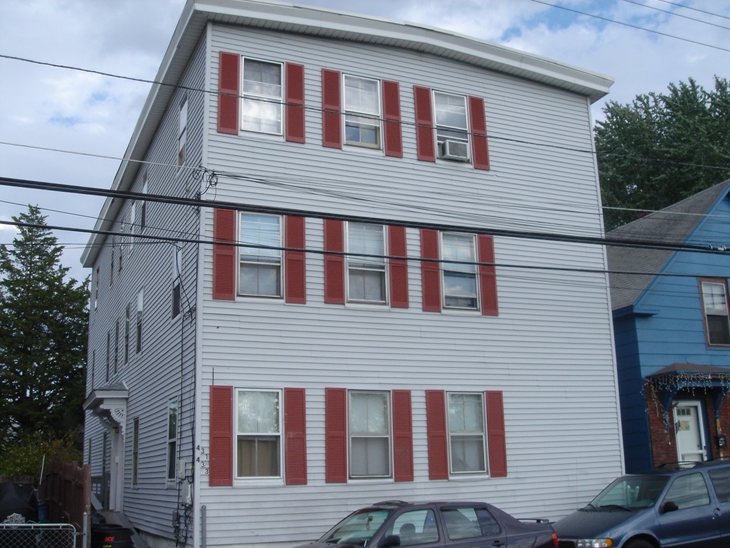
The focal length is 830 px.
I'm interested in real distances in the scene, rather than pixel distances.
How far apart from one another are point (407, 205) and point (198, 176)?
4.34 meters

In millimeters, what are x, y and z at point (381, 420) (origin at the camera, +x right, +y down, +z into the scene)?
(311, 2801, 15867)

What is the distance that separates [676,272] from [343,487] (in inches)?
397

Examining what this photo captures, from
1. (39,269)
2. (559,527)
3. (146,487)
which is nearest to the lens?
(559,527)

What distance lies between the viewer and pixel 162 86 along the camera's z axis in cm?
1905

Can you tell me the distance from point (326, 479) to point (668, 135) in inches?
1130

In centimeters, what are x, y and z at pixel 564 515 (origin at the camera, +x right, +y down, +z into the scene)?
(417, 504, 1728)

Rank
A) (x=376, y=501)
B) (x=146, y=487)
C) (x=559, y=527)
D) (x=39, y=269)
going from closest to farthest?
(x=559, y=527) → (x=376, y=501) → (x=146, y=487) → (x=39, y=269)

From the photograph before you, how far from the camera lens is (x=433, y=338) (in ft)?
54.7

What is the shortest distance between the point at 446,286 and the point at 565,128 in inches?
214

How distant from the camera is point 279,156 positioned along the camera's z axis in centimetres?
1616

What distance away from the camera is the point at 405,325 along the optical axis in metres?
16.5

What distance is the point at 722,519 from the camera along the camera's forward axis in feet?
42.0

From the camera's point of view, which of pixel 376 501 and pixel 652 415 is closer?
pixel 376 501

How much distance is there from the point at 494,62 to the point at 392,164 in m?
3.75

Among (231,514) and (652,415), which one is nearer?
(231,514)

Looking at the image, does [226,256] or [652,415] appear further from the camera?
[652,415]

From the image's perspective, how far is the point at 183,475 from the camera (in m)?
14.4

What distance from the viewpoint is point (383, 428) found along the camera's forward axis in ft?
52.0

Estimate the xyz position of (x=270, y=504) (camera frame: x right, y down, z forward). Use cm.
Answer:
(-164, 401, 1444)

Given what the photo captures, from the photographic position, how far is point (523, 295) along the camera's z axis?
17891mm

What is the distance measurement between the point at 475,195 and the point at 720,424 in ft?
26.8

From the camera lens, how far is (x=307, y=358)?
1541 centimetres
